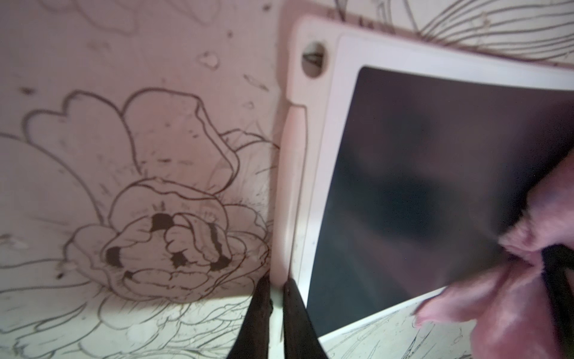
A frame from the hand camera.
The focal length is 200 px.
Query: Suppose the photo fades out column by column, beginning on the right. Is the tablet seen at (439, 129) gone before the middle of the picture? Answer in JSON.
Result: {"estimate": "yes"}
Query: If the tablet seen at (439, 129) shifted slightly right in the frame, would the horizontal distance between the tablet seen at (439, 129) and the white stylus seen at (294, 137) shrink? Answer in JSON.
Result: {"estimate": "no"}
